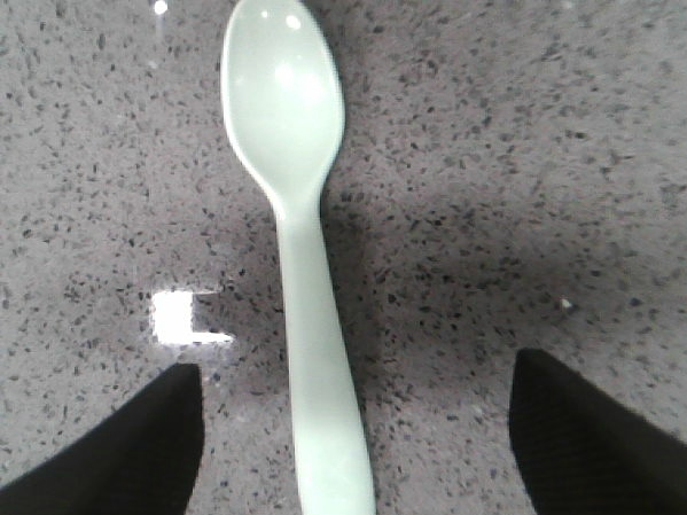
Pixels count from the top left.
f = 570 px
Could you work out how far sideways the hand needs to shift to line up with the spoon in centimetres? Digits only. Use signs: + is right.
-1.9
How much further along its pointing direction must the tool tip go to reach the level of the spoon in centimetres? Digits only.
5.7
